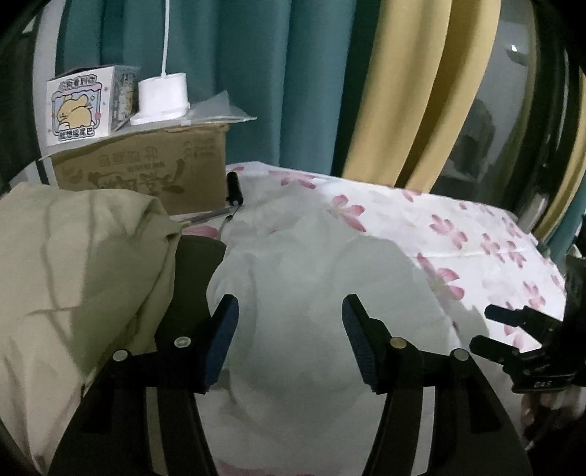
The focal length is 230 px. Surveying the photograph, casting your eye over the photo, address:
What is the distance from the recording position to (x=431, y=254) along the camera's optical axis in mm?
318

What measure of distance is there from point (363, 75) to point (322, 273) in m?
0.370

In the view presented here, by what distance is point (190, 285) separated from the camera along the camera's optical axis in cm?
15.4

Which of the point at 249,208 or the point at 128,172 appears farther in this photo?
the point at 249,208

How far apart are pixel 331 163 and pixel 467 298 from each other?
0.361 meters

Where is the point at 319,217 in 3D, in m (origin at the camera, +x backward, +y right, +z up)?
(-0.211, 0.028, 0.021)

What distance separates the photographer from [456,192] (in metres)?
0.717

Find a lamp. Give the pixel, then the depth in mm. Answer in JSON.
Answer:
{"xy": [163, 97], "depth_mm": 282}

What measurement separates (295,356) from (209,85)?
17.33 inches

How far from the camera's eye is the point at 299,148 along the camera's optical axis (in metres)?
0.404

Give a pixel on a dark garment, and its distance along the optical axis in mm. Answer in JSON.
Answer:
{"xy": [190, 278], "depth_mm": 158}

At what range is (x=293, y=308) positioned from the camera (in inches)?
6.23

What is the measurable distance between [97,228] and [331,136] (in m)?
0.400

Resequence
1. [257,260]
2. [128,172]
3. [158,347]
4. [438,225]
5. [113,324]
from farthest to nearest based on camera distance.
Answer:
[438,225] > [128,172] > [257,260] > [158,347] > [113,324]

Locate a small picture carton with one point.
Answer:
[78, 106]

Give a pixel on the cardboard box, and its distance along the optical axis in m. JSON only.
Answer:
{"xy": [146, 172], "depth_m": 0.231}

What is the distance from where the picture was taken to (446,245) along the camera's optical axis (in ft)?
1.125

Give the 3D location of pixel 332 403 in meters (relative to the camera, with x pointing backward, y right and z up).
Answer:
(-0.116, 0.027, -0.106)

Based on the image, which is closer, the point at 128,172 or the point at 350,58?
the point at 128,172

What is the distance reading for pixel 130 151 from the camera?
20.4cm

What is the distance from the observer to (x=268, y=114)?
0.343 m
